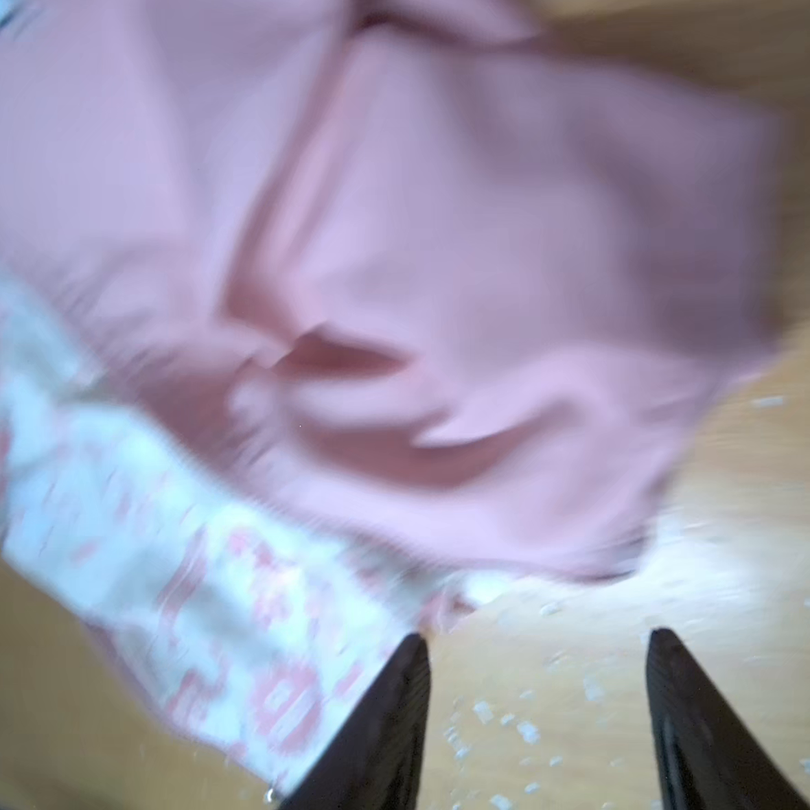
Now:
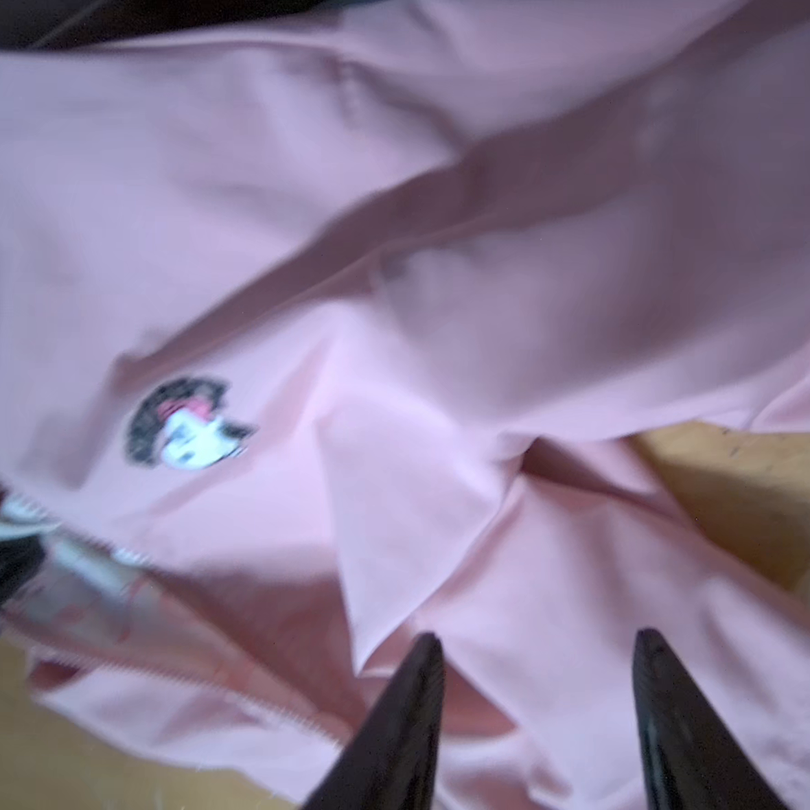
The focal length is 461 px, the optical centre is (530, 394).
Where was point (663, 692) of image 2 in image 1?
on the gripper
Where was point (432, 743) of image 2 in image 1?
on the gripper
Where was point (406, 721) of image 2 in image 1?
on the gripper
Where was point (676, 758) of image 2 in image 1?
on the gripper
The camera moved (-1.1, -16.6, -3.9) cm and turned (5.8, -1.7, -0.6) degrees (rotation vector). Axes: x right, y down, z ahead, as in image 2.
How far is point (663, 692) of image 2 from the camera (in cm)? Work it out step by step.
In image 1: it moves with the camera, so can't triangulate
Depth ~ 7.1 cm
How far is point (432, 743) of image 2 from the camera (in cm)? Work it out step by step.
In image 1: it moves with the camera, so can't triangulate
Depth ~ 8.5 cm
